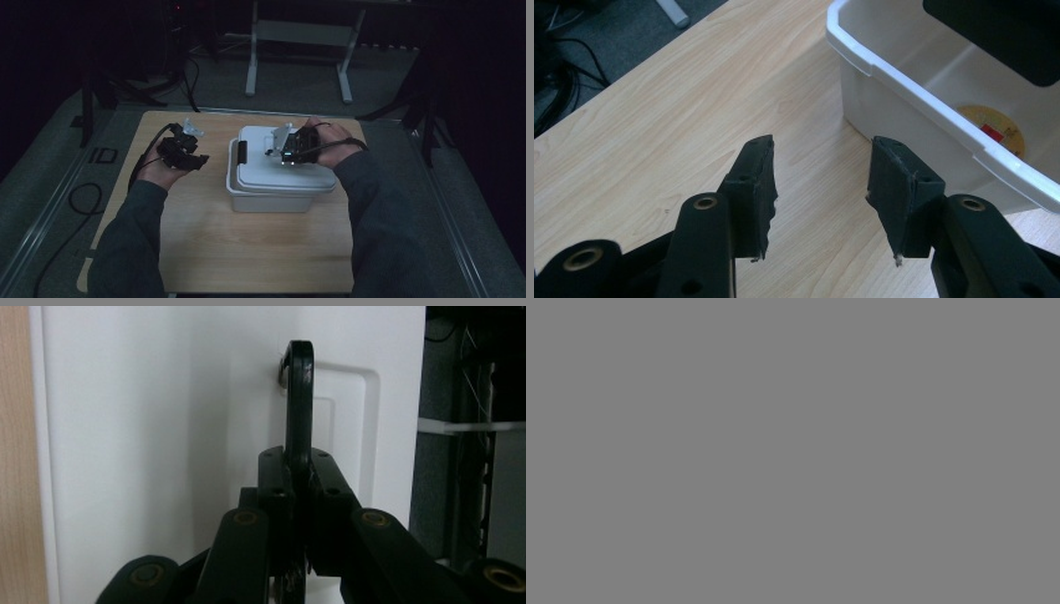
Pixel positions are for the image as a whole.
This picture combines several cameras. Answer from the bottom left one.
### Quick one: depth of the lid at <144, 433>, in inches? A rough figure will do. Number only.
6

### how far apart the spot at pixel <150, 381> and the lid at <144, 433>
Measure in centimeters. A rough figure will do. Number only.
3

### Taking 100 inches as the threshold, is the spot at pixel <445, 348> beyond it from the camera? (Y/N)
N

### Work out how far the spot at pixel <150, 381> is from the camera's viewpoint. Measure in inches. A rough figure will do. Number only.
6

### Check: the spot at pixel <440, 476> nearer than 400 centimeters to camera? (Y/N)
Y

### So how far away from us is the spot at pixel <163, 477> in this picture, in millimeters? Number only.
163

